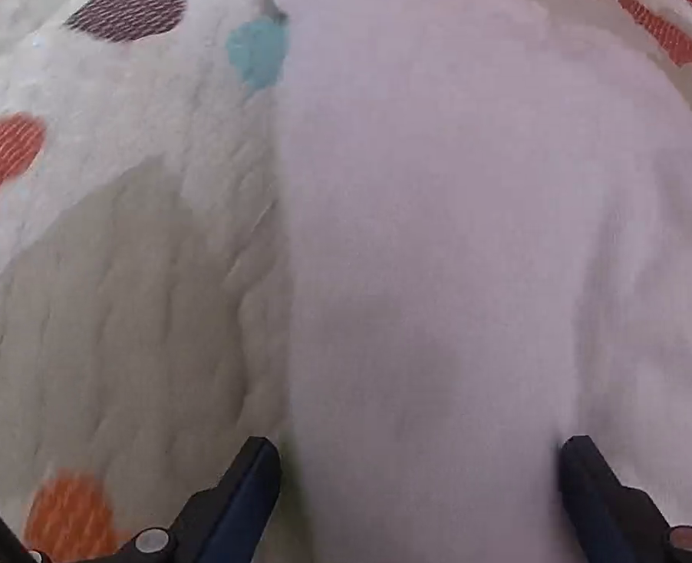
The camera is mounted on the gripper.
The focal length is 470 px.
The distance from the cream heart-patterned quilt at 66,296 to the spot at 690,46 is 0.48 m.
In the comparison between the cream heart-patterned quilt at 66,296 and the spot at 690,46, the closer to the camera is the cream heart-patterned quilt at 66,296.
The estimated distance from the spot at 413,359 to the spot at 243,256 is 0.07 m.
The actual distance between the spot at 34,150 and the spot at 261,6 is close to 0.14 m.
